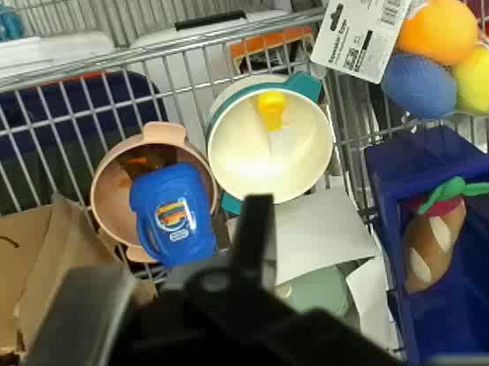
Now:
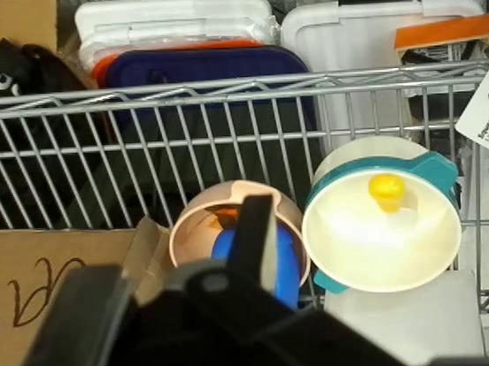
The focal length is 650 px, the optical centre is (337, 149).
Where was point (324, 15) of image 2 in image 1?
[164, 41]
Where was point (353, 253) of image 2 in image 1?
[249, 178]
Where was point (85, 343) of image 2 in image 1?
on the gripper
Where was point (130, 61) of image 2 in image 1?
out of view
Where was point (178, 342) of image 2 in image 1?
on the gripper
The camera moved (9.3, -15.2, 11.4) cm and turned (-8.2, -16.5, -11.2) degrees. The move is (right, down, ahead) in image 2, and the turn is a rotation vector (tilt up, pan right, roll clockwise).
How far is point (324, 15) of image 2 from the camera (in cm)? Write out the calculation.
Same point in image 1: (164, 41)
Lens distortion: small
Corrected for the turn = (164, 41) rotated by (8.2, 16.5, 11.2) degrees = (385, -67)
Shift in y = -67 - 15 = -82 px
Pixels from centre = -67 - 149 = -216 px
Depth = (focal length * move down - pixels from centre * move ahead) / shift = (650 * (-15.2) - (-216) * 11.4) / (-82) = (-9880 - (-2462.4)) / (-82) = -7417.6 / (-82) = 90.5 cm
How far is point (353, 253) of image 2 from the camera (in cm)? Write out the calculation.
Same point in image 1: (249, 178)
Lens distortion: small
Corrected for the turn = (249, 178) rotated by (8.2, 16.5, 11.2) degrees = (442, 85)
Shift in y = 85 - 253 = -168 px
Pixels from centre = 85 - 149 = -64 px
Depth = (focal length * move down - pixels from centre * move ahead) / shift = (650 * (-15.2) - (-64) * 11.4) / (-168) = (-9880 - (-729.6)) / (-168) = -9150.4 / (-168) = 54.5 cm
